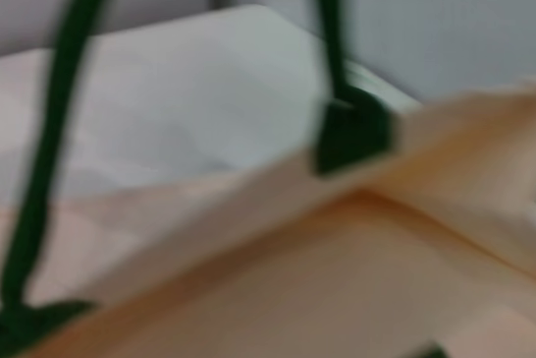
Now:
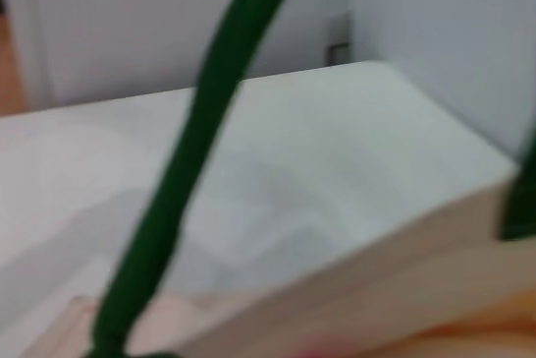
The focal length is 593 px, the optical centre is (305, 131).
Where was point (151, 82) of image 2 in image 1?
[35, 38]
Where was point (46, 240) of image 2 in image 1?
out of view
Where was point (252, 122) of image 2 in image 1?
[140, 65]
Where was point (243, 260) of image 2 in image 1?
[139, 177]
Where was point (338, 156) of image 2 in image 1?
[223, 87]
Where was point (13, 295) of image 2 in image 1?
out of view
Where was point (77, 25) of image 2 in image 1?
out of view
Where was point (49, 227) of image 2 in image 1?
out of view
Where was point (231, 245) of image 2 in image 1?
[127, 167]
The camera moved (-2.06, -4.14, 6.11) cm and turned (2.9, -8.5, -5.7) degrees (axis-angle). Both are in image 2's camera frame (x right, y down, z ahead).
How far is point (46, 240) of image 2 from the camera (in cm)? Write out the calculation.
Same point in image 1: out of view, so can't triangulate
Estimated depth ~ 45.3 cm
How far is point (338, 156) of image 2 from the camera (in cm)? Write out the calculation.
Same point in image 1: (223, 87)
Lens distortion: small
With the camera's turn undone = (223, 87) rotated by (-2.9, 8.5, 5.7) degrees = (315, 114)
Disparity in y = 114 - 156 = -42 px
Pixels from centre = 114 - 131 = -17 px
Depth = (focal length * move down - pixels from centre * move ahead) / disparity = (593 * (-4.14) - (-17) * 6.11) / (-42) = (-2455.02 - (-103.87)) / (-42) = -2351.15 / (-42) = 56.0 cm
